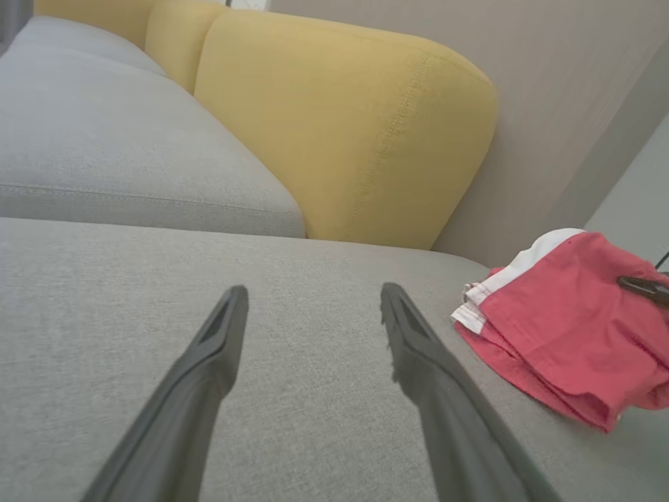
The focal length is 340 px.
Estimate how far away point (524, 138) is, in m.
0.678
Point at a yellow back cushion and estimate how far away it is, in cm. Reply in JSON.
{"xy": [347, 119], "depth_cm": 62.2}
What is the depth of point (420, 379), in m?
0.077
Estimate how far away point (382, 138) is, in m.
0.574
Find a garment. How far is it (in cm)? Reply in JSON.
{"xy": [570, 335], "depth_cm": 29.5}
